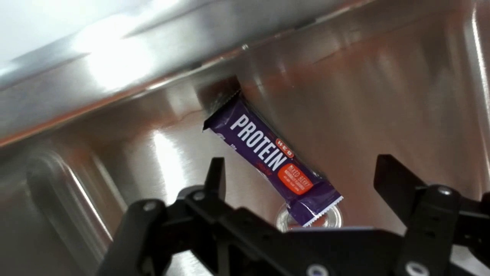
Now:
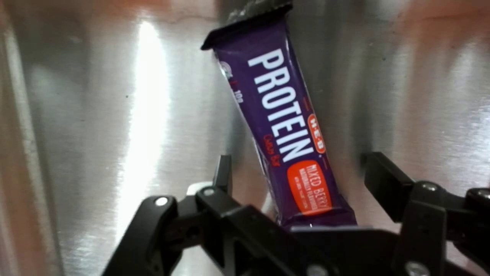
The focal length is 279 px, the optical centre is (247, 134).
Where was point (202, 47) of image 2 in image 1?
[203, 129]
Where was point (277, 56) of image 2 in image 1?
[244, 118]
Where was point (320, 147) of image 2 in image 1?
[289, 154]
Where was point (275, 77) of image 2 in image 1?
[248, 129]
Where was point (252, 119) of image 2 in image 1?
[246, 155]
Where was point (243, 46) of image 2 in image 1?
[224, 121]
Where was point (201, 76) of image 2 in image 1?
[208, 141]
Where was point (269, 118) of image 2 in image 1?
[254, 151]
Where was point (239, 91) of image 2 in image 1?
[232, 144]
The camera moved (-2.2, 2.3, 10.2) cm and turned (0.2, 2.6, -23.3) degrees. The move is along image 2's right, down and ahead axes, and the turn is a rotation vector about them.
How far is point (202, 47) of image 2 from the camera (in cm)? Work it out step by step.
Same point in image 1: (203, 129)
Lens distortion: small
With the camera's turn undone = (203, 129) rotated by (-0.2, -2.6, 23.3) degrees = (196, 110)
Disparity in y = 110 - 47 = 63 px
Pixels from centre = 110 - 134 = -24 px
Depth = (focal length * move down - pixels from centre * move ahead) / disparity = (279 * 2.3 - (-24) * 10.2) / 63 = (641.7 - (-244.8)) / 63 = 886.5 / 63 = 14.1 cm
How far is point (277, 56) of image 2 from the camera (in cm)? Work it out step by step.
Same point in image 1: (244, 118)
Lens distortion: small
With the camera's turn undone = (244, 118) rotated by (-0.2, -2.6, 23.3) degrees = (238, 117)
Disparity in y = 117 - 56 = 61 px
Pixels from centre = 117 - 134 = -17 px
Depth = (focal length * move down - pixels from centre * move ahead) / disparity = (279 * 2.3 - (-17) * 10.2) / 61 = (641.7 - (-173.4)) / 61 = 815.1 / 61 = 13.4 cm
